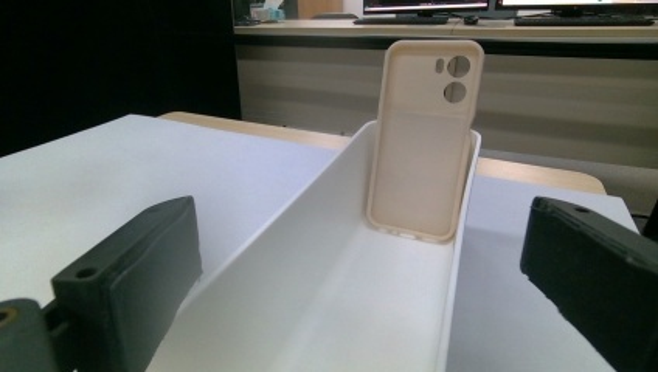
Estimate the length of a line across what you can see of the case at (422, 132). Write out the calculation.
Physical span ≈ 17.0 cm
Endpoints: (408, 234), (436, 41)
Span in the image = √((436 - 408)² + (234 - 41)²) = 195 px
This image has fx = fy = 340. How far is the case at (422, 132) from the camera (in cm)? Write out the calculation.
Depth = focal length · physical span / span in the image = 340 · 17.0 / 195 = 29.6 cm
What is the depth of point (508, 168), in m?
0.465
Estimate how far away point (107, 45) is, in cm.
135.5
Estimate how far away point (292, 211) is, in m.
0.197
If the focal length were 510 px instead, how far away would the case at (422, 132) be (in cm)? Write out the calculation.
Depth = focal length · physical span / span in the image = 510 · 17.0 / 195 = 44.5 cm
